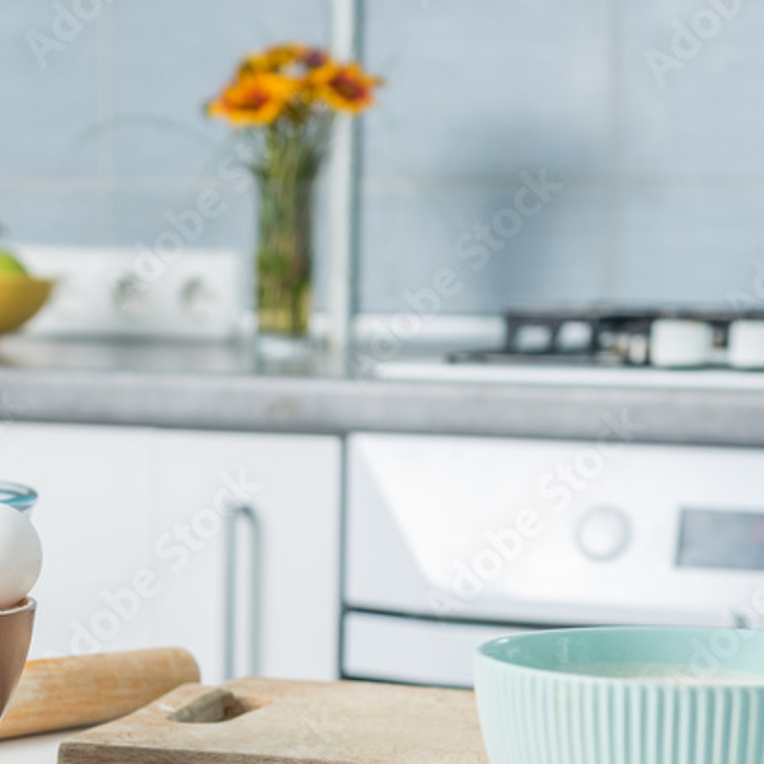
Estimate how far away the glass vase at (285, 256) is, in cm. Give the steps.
Opposite edges: (287, 176), (284, 338)
Actual size: about 20.0 cm
Size in the image = sqrt((287 - 284)^2 + (338 - 176)^2) = 162 px
Focal length: about 1910 px
Depth = focal length * actual size / size in the image = 1910 * 20.0 / 162 = 235.8 cm
